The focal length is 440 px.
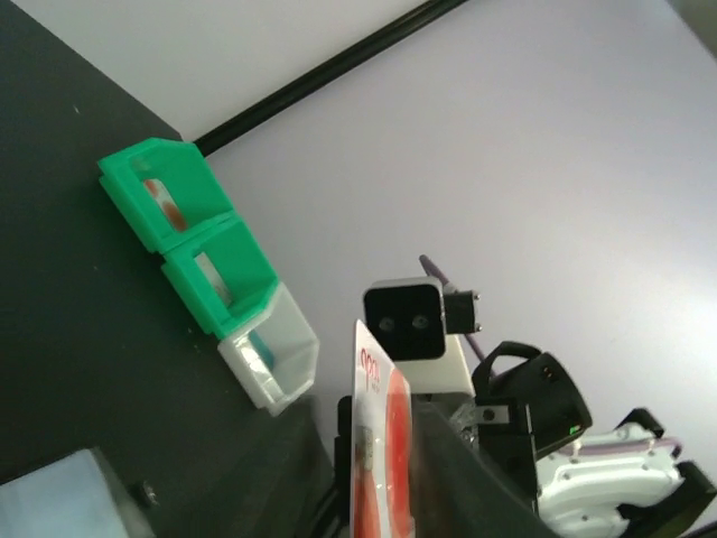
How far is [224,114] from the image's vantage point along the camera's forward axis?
890mm

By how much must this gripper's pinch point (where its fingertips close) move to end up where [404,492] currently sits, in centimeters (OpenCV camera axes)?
(1.2, 2.7, 2.4)

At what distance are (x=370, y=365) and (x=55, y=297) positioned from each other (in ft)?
1.15

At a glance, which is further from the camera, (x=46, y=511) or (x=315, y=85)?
(x=315, y=85)

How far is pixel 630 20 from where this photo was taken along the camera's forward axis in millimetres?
833

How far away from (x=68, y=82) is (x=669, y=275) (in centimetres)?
96.3

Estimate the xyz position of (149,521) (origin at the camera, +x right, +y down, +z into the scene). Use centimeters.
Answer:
(-15.7, 18.5, 32.4)

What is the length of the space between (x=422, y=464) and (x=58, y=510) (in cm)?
28.1

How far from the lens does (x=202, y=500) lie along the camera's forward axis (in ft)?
1.26

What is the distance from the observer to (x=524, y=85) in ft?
2.76

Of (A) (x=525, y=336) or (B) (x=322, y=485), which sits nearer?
(B) (x=322, y=485)

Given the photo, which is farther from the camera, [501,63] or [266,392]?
[501,63]

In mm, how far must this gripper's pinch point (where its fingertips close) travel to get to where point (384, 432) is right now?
18

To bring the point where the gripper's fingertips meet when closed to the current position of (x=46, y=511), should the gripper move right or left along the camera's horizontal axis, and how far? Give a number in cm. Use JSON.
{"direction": "left", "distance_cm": 18.0}

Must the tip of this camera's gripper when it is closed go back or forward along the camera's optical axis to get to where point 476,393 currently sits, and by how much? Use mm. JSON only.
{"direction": "forward", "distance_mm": 204}

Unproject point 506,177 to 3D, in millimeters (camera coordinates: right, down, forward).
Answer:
(275, -178, 820)

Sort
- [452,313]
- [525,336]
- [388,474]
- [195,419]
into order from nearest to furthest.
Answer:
[388,474]
[452,313]
[195,419]
[525,336]

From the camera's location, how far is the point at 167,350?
0.46 m

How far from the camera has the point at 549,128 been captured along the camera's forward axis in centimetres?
82.2

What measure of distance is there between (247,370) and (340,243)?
36.7 cm

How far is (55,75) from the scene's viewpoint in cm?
53.5

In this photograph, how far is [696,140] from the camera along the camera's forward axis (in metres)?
0.78

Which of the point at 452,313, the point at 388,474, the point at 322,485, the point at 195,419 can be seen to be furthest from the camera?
the point at 322,485

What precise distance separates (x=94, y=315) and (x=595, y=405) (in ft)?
2.44

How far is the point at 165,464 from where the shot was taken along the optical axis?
1.210 feet

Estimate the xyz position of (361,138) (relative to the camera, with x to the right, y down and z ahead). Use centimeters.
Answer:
(0.3, -26.7, 87.5)

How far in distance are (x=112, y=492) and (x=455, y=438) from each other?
313 mm
